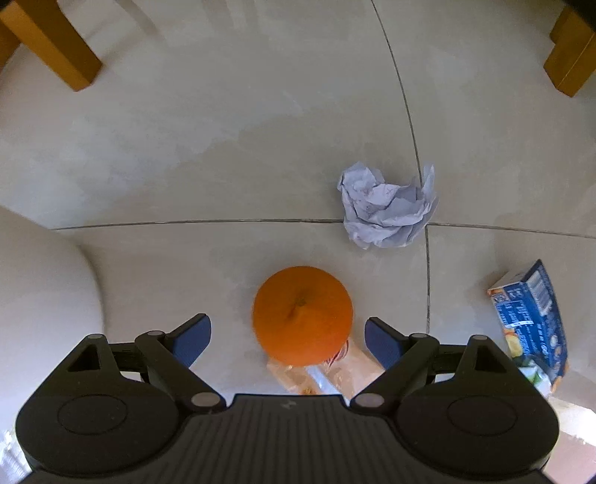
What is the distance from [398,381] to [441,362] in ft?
0.089

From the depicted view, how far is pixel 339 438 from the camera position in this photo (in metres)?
0.045

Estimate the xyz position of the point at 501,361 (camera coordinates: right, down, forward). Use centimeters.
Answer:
(6.1, 3.3, 6.4)

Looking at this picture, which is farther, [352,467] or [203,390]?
[203,390]

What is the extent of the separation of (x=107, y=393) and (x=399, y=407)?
0.070 m

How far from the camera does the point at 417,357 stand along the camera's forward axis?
76 millimetres

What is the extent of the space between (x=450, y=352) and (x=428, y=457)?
51 mm

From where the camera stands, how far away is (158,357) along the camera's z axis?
2.86 inches

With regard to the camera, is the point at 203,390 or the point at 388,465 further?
the point at 203,390

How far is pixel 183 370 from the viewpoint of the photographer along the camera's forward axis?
0.222 feet

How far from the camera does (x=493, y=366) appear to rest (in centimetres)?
6.6

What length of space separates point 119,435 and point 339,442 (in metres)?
0.045

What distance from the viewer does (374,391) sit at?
0.200 feet

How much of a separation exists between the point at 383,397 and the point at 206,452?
4.2cm

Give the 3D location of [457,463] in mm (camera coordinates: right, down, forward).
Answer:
(28, 38, 33)

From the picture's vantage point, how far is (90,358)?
0.225 ft

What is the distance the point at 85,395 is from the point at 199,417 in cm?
3.2

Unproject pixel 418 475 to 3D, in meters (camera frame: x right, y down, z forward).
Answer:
(0.020, 0.038, 0.033)

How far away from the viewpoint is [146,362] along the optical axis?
2.85 inches

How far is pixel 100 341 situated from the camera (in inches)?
2.92
